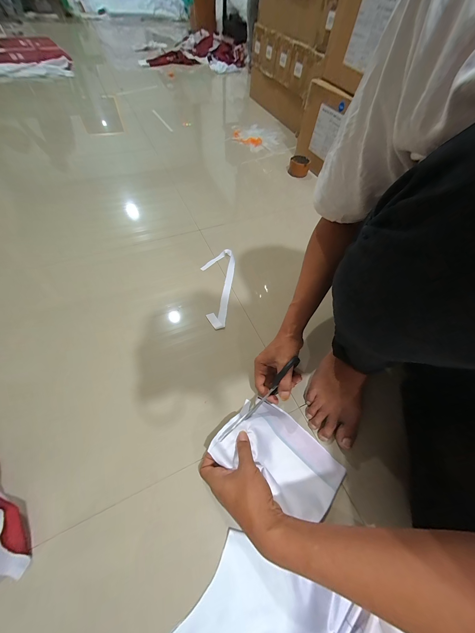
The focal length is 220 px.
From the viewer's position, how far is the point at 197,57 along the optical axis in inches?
68.31

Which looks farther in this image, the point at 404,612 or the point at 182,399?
the point at 182,399

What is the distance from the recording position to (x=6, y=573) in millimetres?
301

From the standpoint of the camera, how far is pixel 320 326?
0.56 m

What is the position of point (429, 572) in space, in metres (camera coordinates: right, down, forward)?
(0.165, 0.220, 0.189)

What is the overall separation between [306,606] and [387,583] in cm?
20.5

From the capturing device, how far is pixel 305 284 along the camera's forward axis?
1.401 feet

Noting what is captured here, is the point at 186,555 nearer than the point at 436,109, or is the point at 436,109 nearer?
the point at 436,109

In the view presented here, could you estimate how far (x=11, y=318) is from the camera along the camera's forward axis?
0.51 metres

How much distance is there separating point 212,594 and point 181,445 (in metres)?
0.19

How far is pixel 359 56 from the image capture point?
26.11 inches

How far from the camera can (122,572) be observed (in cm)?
31.2

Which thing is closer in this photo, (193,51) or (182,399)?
(182,399)

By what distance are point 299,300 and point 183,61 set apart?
229.4 cm

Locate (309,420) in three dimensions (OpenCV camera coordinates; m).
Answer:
(0.143, 0.207, 0.438)

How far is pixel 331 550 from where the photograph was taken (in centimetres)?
22.8

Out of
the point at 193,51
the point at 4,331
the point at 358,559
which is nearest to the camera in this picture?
the point at 358,559

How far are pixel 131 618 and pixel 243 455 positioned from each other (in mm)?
243

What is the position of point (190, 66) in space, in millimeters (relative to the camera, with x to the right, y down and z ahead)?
(-362, -1909, 1680)

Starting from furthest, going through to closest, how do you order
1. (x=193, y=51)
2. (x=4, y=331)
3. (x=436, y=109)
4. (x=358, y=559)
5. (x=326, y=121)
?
1. (x=193, y=51)
2. (x=326, y=121)
3. (x=4, y=331)
4. (x=358, y=559)
5. (x=436, y=109)

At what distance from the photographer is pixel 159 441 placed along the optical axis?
410mm

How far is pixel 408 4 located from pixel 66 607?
2.412 feet

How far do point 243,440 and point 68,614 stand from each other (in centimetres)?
30.7
